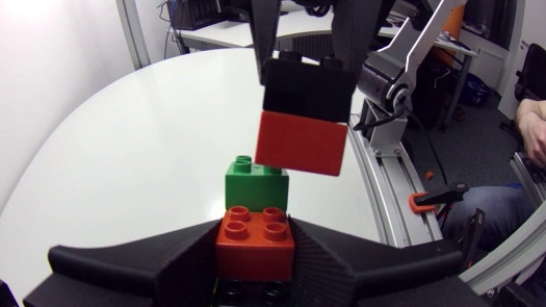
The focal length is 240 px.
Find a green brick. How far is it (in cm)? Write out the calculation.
Position in the image: (256, 181)
Edge pixels: (225, 184), (288, 184)
Size in pixels = 288 - 225 = 63 px
Actual size ≈ 3.1 cm
Distance = focal length * actual size / size in pixels = 240 * 3.1 / 63 = 11.8 cm
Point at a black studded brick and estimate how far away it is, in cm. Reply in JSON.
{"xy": [255, 303], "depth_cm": 7.7}
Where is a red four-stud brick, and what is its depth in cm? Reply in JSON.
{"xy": [255, 230], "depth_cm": 9.7}
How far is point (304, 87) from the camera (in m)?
0.072
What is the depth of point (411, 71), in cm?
26.1
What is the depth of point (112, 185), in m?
0.394
